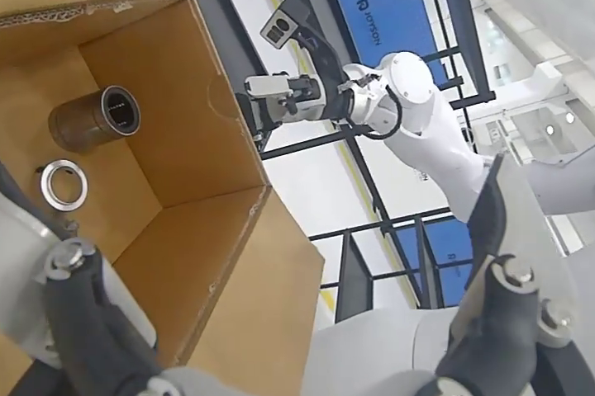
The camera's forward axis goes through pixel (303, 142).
I need the 3D location of the dark metal cylinder in the camera's coordinate frame (x forward, y left, z up). What is it in cm? (36.5, 18.2, 2.8)
